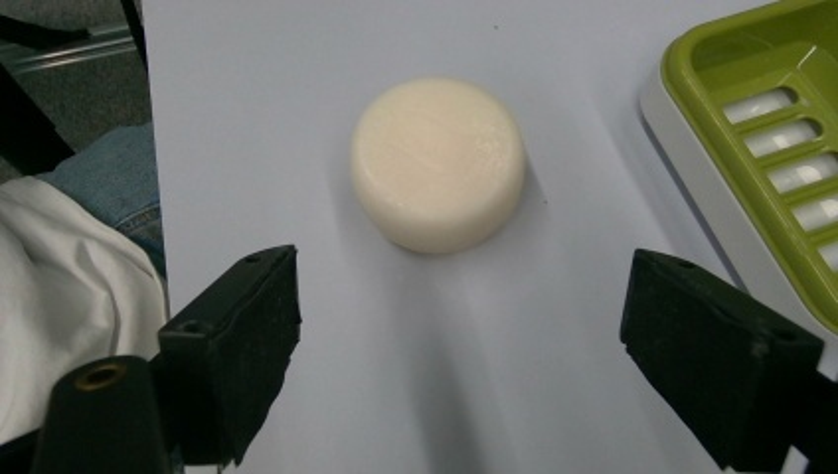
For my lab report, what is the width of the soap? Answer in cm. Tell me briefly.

6.1 centimeters, roughly.

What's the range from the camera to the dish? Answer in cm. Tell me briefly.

Looks like 18.5 centimeters.

